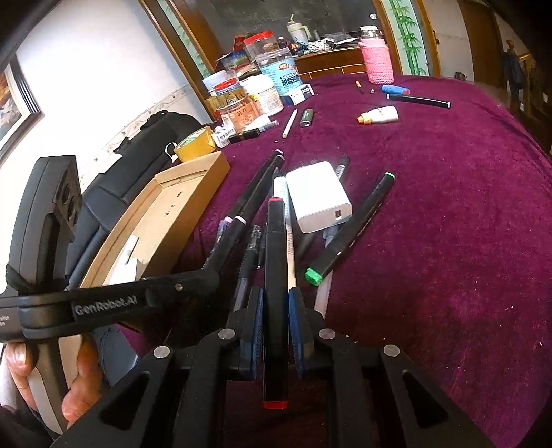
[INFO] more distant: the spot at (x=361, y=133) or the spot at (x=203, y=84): spot at (x=203, y=84)
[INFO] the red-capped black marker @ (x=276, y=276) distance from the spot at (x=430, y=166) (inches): 9
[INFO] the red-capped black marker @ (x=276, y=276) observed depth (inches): 5
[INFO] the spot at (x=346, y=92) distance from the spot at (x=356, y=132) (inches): 10
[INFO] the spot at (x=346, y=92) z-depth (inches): 17
